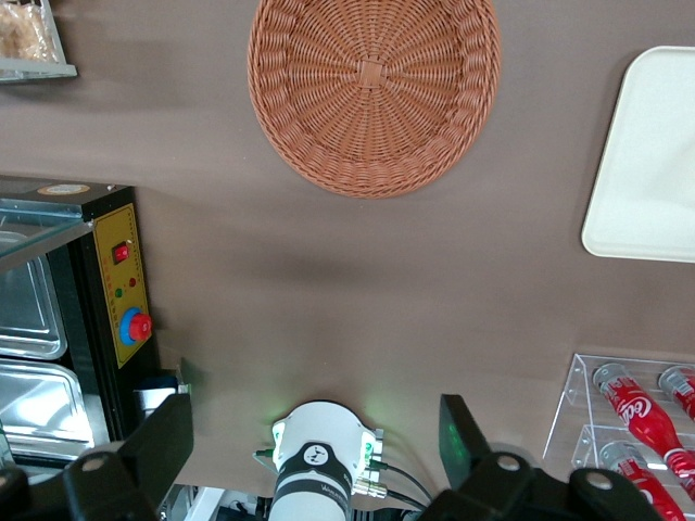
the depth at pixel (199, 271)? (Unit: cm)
66.8 centimeters
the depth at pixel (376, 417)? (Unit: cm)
75.4 centimeters
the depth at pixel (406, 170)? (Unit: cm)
54.6 centimeters
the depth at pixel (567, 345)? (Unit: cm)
66.4 centimeters
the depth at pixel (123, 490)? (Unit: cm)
9.3 centimeters
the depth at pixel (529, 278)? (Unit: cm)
62.5 centimeters
